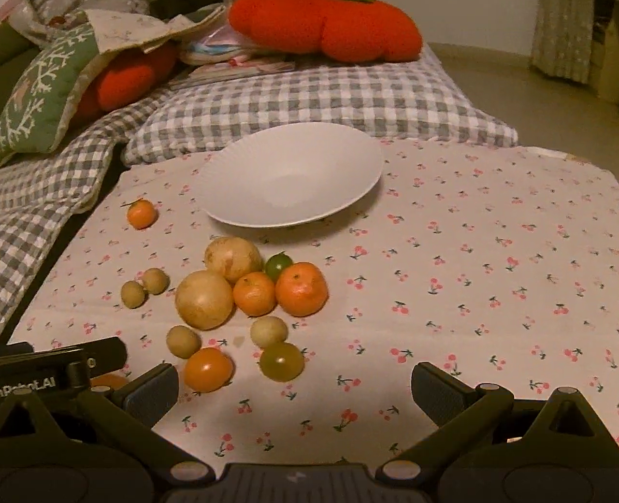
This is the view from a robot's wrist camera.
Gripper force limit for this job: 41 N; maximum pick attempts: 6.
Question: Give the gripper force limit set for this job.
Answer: 41 N

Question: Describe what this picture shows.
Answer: A gripper faces a table with a patterned cloth, where assorted round fruits and vegetables lie near a white dish, with checked cushions or seating behind.

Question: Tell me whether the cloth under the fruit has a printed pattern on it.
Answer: Yes, the cloth has a small printed pattern.

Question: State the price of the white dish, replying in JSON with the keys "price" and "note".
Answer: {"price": null, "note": "The price of the white dish can't be told from the photo."}

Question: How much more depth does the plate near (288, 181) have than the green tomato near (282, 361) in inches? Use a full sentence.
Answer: In this image, the plate near (288, 181) is behind the green tomato near (282, 361) by roughly 6.0 inches.

